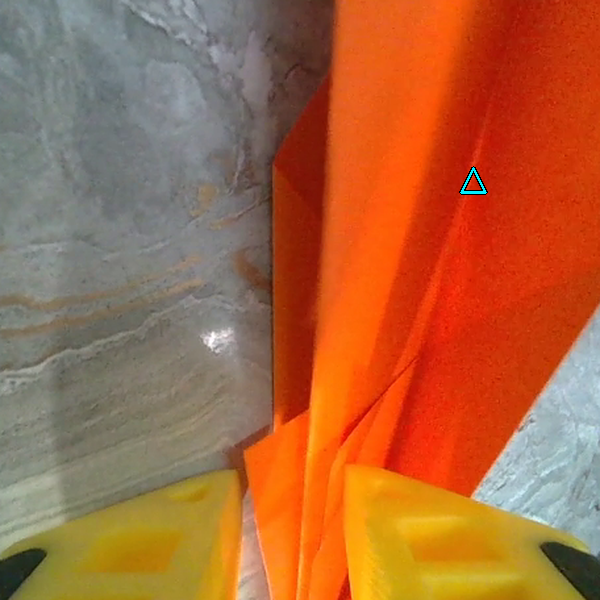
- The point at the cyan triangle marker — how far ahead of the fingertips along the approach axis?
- 4.0 cm
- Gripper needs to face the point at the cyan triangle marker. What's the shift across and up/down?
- 3.8 cm right and 4.8 cm up
